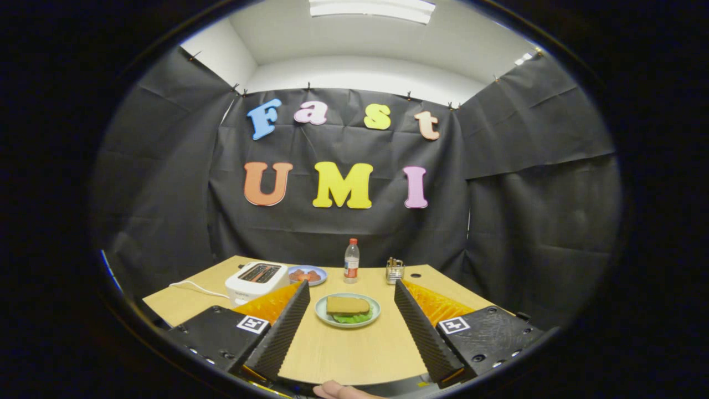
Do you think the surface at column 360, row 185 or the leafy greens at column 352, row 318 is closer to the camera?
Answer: leafy greens at column 352, row 318
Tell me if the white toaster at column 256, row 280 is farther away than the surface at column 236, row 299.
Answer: yep
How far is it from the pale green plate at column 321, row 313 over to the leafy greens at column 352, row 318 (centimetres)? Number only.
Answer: 9.6
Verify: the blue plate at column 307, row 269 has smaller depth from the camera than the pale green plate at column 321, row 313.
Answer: nope
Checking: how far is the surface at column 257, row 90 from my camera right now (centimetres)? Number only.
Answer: 99.1
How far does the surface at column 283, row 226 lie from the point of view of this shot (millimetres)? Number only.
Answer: 988
